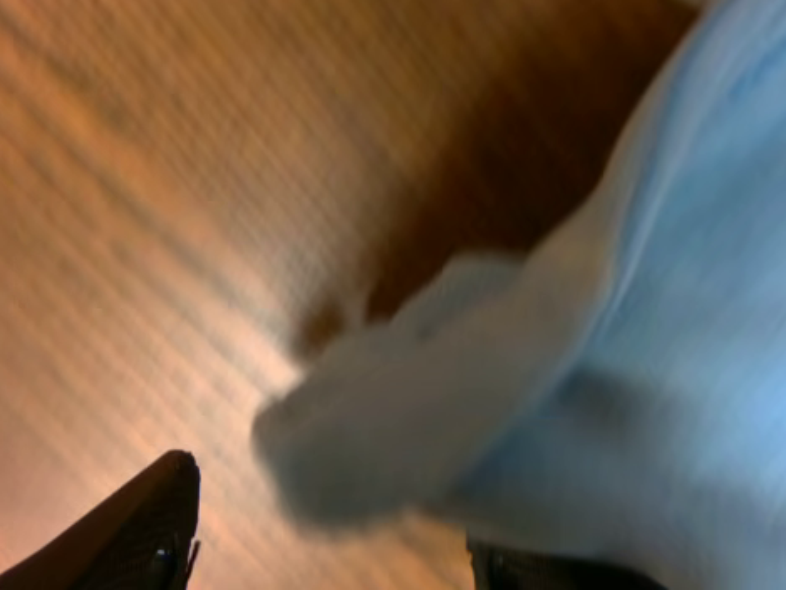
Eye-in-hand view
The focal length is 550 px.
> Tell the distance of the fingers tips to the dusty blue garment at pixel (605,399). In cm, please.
5 centimetres
